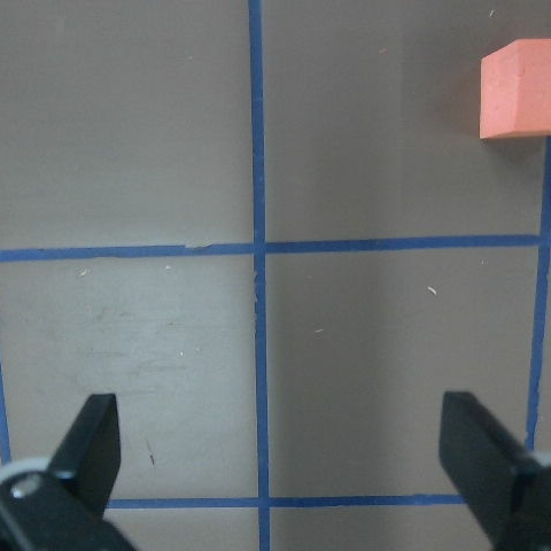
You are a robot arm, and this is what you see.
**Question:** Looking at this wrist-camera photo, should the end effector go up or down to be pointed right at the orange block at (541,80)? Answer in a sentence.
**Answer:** It has to go up to point at the orange block at (541,80).

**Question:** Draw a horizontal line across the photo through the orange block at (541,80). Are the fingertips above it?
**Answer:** No.

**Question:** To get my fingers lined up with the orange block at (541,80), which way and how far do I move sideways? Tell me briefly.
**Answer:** 19.2 centimeters right or so.

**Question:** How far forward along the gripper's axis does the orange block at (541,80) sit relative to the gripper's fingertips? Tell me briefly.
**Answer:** About 24.7 centimeters along the axis.

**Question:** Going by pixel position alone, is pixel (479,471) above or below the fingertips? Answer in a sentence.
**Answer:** Pixel (479,471) appears below the fingertips in the picture.

